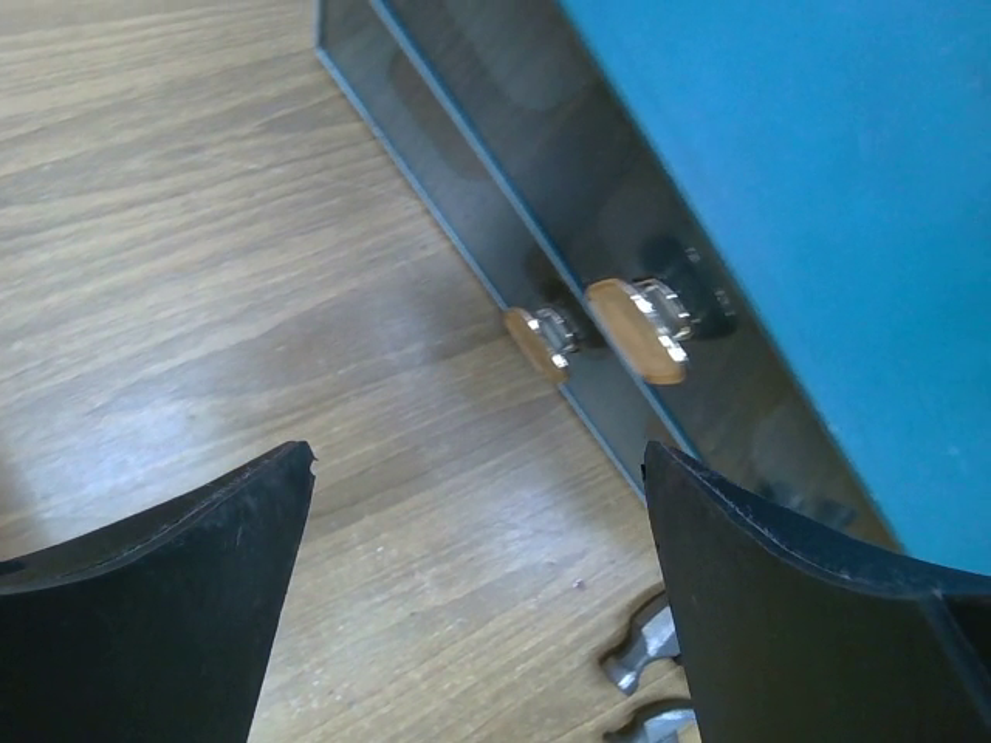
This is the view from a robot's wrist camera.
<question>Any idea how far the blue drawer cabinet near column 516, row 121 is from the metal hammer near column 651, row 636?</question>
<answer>Approximately 0.258 m</answer>
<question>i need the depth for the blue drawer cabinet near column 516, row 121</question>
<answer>Approximately 0.187 m</answer>
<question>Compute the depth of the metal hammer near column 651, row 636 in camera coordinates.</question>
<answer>Approximately 0.312 m</answer>
